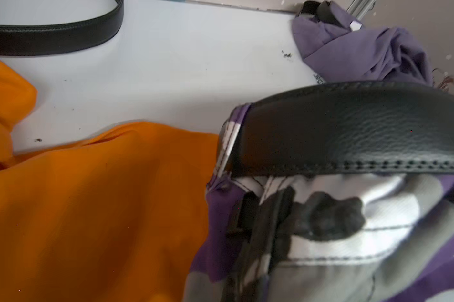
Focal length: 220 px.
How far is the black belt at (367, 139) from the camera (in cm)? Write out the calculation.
Real size ≈ 2.9 cm
Opposite edges: (367, 81), (367, 172)
Size in pixels = 172 - 81 = 91 px
Depth = focal length × real size / size in pixels = 220 × 2.9 / 91 = 7.0 cm
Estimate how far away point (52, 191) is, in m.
0.19
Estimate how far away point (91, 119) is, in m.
0.27
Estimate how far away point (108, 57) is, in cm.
32.1
